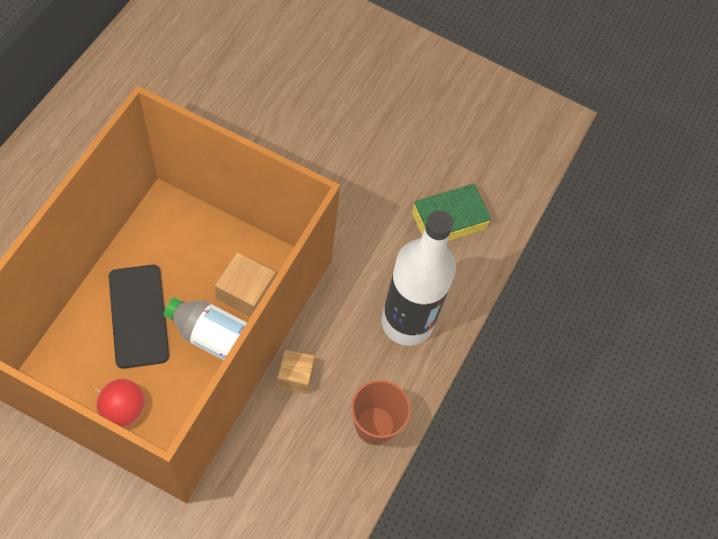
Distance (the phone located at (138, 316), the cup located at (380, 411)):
1.2 ft
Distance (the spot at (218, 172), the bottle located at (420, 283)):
1.1 ft
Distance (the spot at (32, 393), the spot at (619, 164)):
5.3 ft
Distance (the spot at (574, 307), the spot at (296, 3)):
3.1 ft
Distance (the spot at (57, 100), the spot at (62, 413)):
1.9 ft
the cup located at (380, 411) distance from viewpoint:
4.2 ft
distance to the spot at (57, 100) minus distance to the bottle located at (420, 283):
1.0 ft
